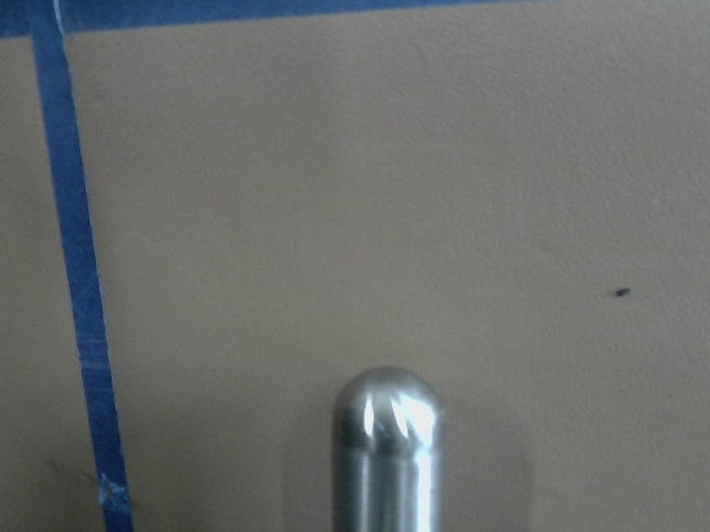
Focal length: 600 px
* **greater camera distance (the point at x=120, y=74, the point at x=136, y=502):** the point at x=136, y=502
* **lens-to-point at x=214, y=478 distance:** 16.8 centimetres
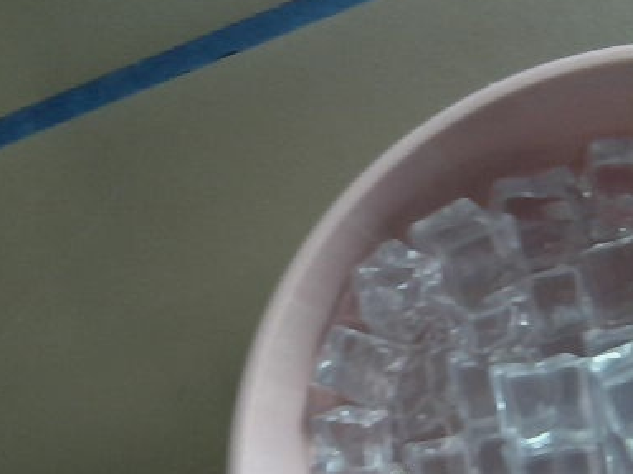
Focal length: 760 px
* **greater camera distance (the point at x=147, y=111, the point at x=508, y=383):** the point at x=147, y=111
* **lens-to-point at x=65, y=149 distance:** 28.2 centimetres
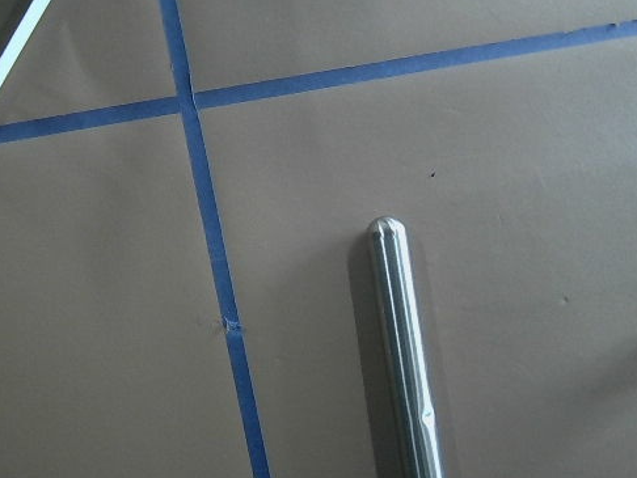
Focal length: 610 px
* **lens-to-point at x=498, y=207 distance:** 37.4 centimetres
